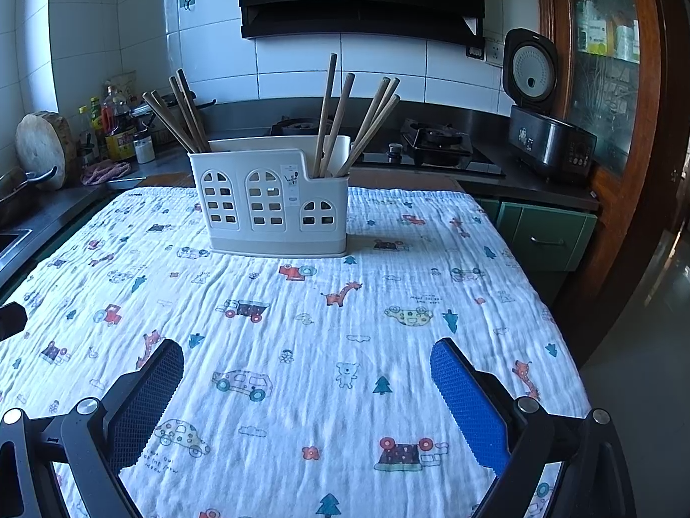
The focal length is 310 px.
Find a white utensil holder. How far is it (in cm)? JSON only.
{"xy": [262, 205], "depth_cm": 36.0}
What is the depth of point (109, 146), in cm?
87.0
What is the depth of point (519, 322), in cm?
27.0
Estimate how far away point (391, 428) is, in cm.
20.3
